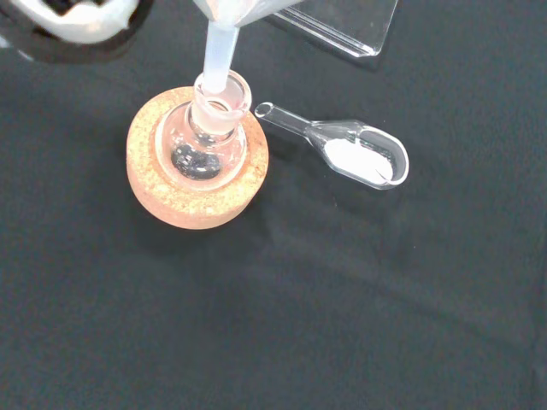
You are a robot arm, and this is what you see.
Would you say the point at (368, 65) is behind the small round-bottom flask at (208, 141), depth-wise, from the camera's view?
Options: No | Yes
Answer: Yes
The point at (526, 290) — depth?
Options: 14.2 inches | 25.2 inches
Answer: 14.2 inches
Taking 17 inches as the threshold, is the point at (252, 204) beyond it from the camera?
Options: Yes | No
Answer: No
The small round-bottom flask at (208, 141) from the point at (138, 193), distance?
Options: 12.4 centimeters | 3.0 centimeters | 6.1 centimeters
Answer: 6.1 centimeters
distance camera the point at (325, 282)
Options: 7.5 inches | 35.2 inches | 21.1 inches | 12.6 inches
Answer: 12.6 inches
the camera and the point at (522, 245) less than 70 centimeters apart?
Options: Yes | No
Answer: Yes
